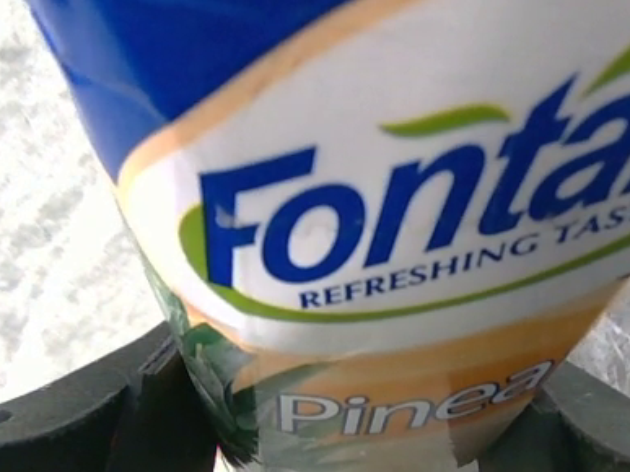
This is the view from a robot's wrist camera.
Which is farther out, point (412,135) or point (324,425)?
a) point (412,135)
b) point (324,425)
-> b)
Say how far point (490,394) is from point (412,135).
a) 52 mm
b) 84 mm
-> a)
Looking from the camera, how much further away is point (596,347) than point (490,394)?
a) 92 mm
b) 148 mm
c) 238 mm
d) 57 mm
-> b)
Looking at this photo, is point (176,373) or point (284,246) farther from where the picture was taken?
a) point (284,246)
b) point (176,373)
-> b)
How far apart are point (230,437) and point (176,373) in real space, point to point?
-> 13 mm
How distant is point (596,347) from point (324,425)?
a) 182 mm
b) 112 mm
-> a)
